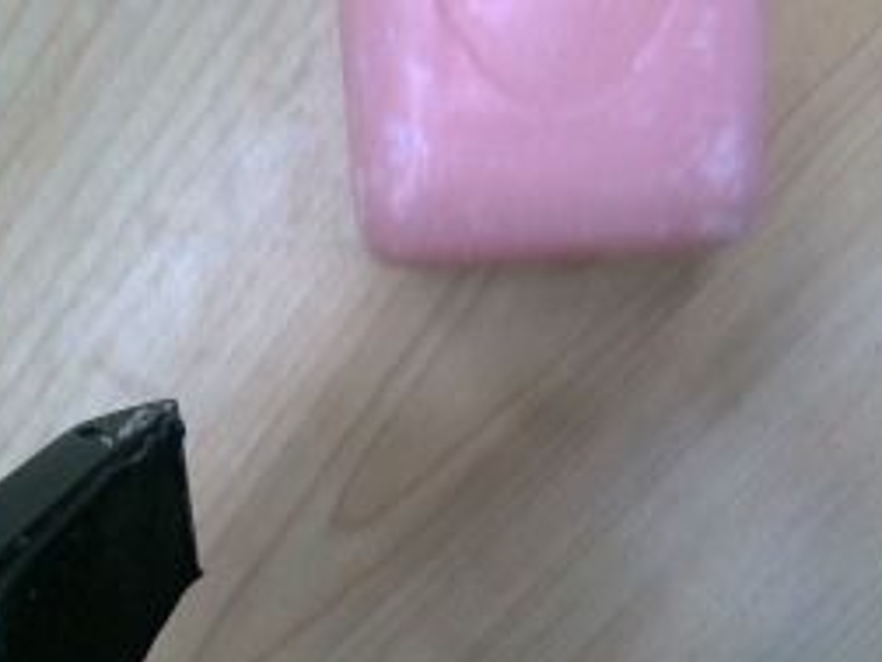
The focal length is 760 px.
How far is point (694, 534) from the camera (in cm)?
13.2
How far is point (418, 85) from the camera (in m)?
0.091
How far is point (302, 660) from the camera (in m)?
0.140
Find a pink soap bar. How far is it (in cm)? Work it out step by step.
Pixel: (558, 117)
Edge pixels: (351, 131), (764, 131)
Apparent size = 764 - 351 = 413 px
Physical size ≈ 5.1 cm
Distance from the camera = focal length × physical size / apparent size = 760 × 5.1 / 413 = 9.4 cm
